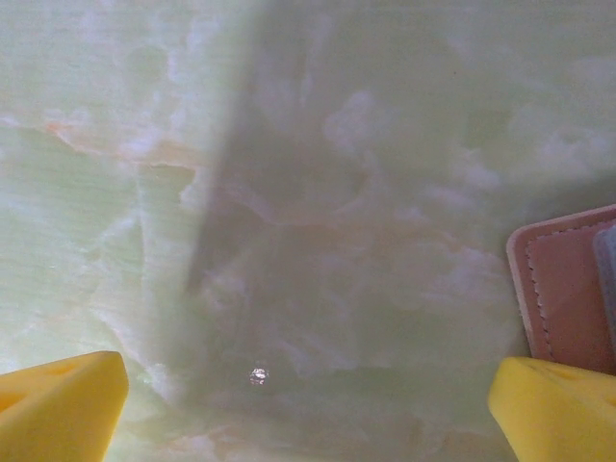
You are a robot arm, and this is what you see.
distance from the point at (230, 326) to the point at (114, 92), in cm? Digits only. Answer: 6.9
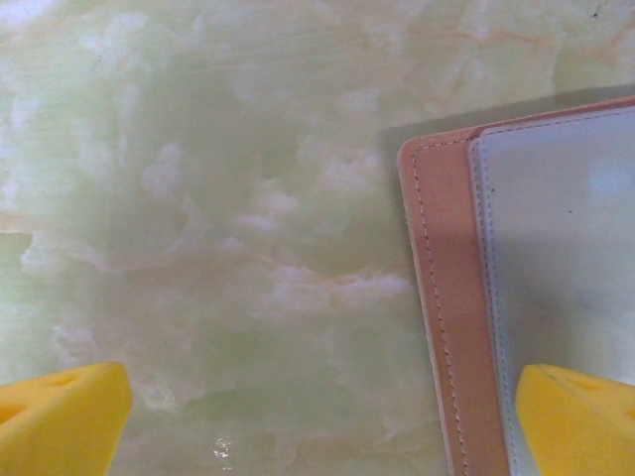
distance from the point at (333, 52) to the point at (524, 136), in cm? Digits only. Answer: 5.3
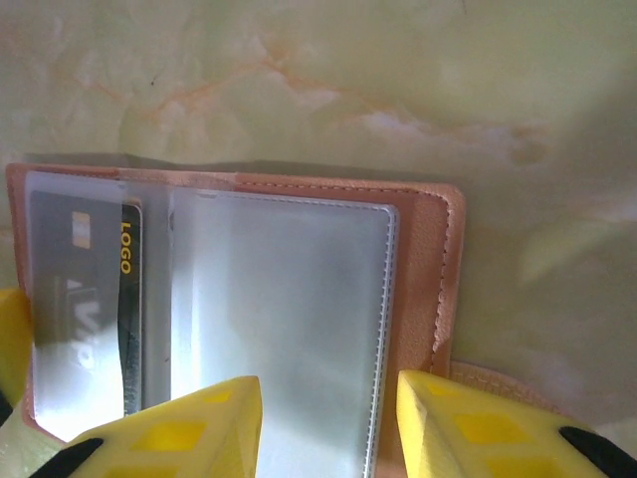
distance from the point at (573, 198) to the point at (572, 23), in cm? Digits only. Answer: 3.6
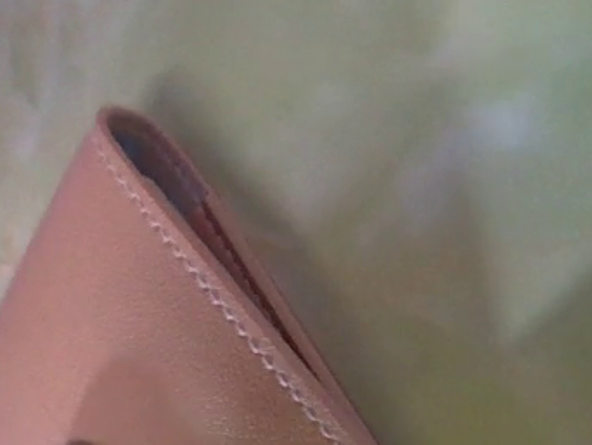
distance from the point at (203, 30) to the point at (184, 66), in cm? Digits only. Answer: 0.7
